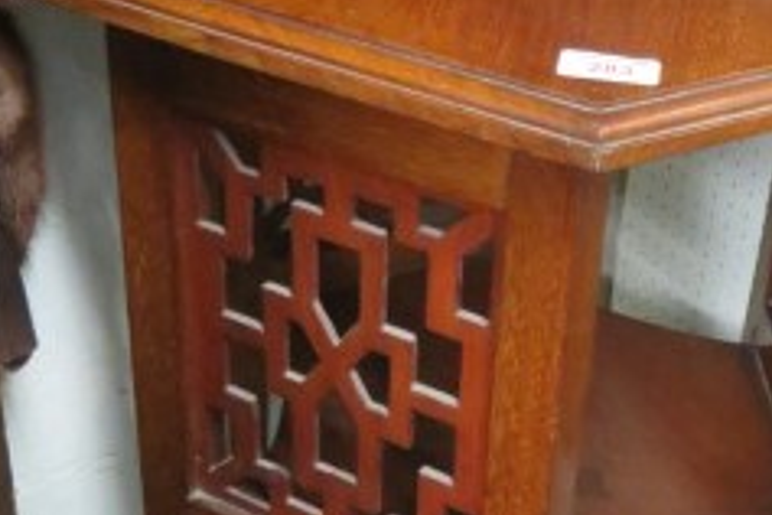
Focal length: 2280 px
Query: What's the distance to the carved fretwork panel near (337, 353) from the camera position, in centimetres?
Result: 137.4 cm
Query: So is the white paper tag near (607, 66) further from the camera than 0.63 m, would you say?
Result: Yes
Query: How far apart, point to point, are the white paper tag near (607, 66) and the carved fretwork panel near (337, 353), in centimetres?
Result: 31.1 cm
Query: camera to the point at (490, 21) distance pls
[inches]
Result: 46.4 in
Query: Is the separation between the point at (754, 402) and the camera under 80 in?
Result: Yes
